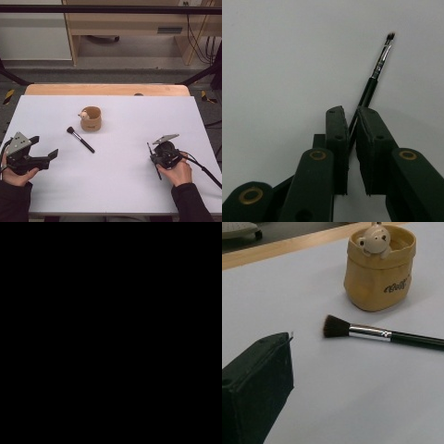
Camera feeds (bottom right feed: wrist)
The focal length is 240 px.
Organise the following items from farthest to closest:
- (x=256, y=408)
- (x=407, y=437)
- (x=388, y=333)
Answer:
1. (x=388, y=333)
2. (x=407, y=437)
3. (x=256, y=408)

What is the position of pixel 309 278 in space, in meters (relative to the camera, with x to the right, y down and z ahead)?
(-0.032, -0.079, 0.358)

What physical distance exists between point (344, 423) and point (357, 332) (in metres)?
0.099

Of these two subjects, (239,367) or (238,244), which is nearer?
(239,367)

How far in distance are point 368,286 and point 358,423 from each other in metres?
0.147

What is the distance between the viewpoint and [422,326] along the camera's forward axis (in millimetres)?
273

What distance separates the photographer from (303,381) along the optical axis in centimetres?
23.6

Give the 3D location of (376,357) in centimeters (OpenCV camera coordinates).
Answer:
(4.5, 2.5, 24.7)

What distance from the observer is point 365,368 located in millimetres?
238

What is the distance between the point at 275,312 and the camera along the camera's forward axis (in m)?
0.308

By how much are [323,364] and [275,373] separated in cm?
16.2

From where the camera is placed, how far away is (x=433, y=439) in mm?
185

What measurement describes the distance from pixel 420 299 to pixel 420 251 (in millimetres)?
135

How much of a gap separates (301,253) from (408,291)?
0.635 feet

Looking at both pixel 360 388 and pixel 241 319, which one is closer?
pixel 360 388

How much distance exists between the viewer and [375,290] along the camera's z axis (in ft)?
0.888

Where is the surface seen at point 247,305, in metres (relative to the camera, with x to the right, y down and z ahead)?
(-0.106, -0.035, 0.323)

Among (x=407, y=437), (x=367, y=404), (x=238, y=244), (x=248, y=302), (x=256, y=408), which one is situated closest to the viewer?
(x=256, y=408)

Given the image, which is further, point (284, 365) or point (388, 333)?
point (388, 333)

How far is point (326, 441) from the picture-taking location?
0.635ft

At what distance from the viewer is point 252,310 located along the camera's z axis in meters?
0.315

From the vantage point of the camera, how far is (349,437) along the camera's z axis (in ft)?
0.634

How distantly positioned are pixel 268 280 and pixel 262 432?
1.004 ft
